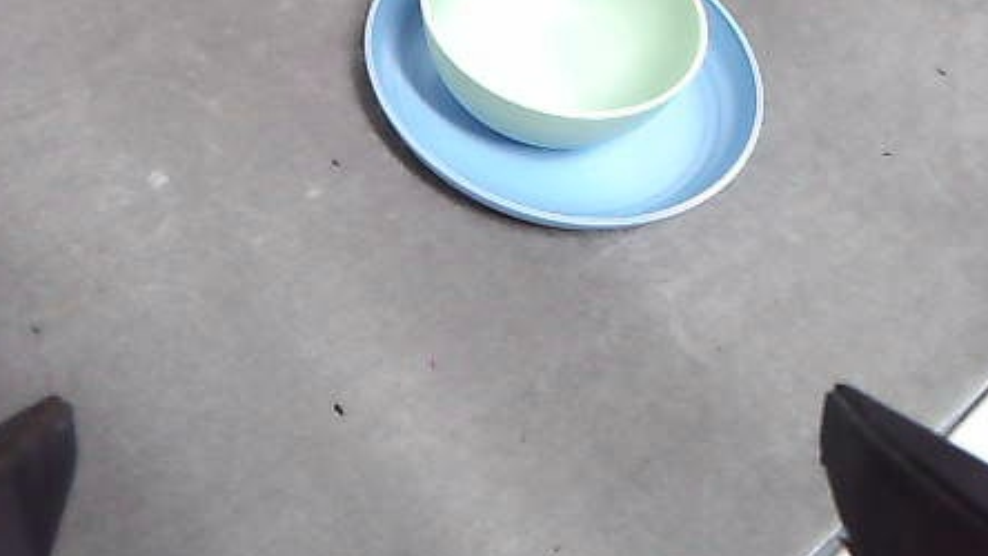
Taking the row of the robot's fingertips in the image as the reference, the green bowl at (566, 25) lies above it.
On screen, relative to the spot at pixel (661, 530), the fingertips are higher.
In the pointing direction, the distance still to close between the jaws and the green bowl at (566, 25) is 43.9 centimeters.
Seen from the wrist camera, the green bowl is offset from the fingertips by 6.1 centimeters to the right.
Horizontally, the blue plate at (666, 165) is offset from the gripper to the right.
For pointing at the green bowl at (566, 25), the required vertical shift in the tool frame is down.
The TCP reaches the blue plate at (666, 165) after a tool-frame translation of 10.3 centimeters to the right, 9.6 centimeters down and 35.8 centimeters forward.
